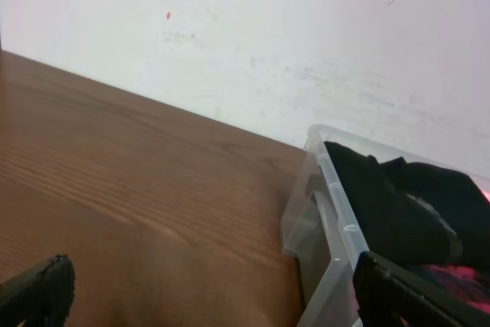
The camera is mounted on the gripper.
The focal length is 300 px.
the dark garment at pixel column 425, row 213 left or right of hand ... right
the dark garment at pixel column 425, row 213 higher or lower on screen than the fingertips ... higher
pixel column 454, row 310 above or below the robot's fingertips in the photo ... below
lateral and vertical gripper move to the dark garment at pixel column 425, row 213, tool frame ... right 18.8 centimeters / down 7.6 centimeters
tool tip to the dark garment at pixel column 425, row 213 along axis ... 13.7 centimeters
